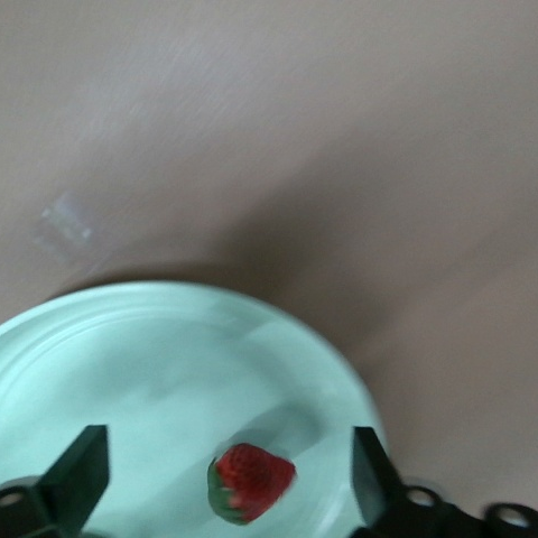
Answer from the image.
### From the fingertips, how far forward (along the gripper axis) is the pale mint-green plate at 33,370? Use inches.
The pale mint-green plate at 33,370: 0.5 inches.

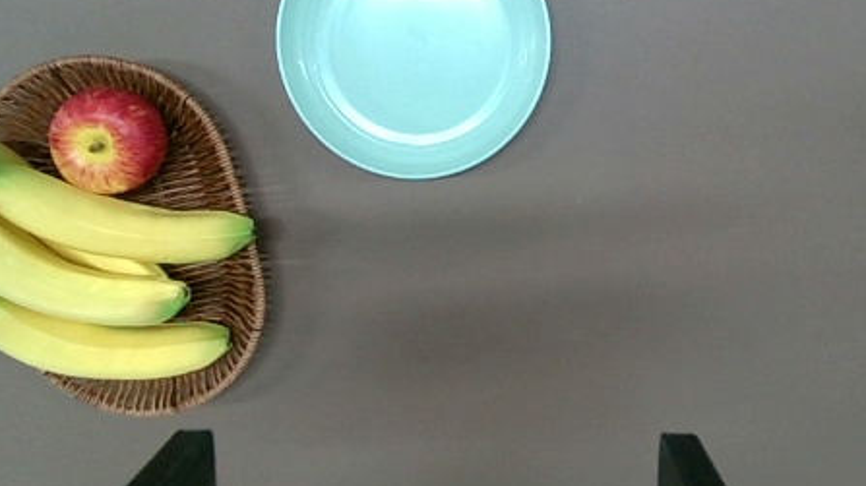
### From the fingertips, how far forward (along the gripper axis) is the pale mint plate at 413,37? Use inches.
The pale mint plate at 413,37: 15.8 inches.

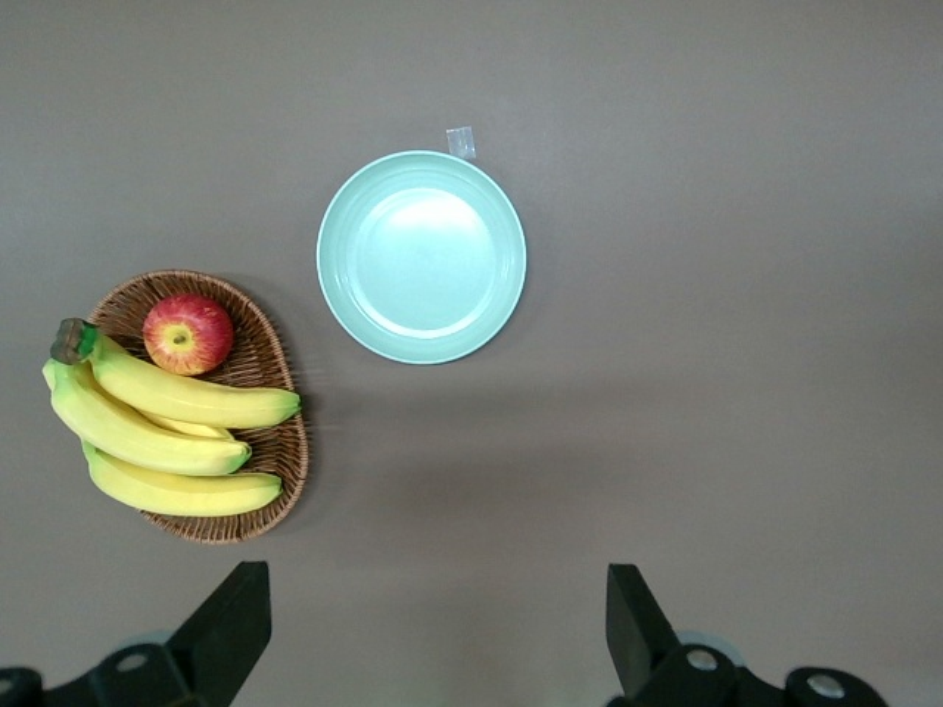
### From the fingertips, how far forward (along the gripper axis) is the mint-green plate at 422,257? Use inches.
The mint-green plate at 422,257: 15.7 inches.

